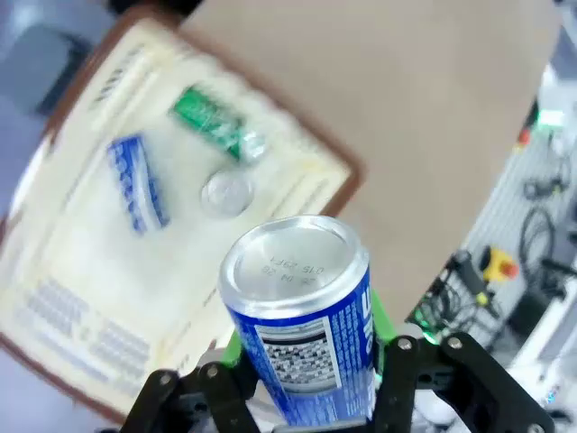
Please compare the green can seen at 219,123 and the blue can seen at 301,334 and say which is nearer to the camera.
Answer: The blue can
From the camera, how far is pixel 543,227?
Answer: Around 0.800 m
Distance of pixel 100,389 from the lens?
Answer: Around 0.294 m
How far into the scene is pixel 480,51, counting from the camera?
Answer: Around 0.495 m
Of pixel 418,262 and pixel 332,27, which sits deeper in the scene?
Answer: Pixel 418,262
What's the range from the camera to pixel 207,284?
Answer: Around 0.474 m
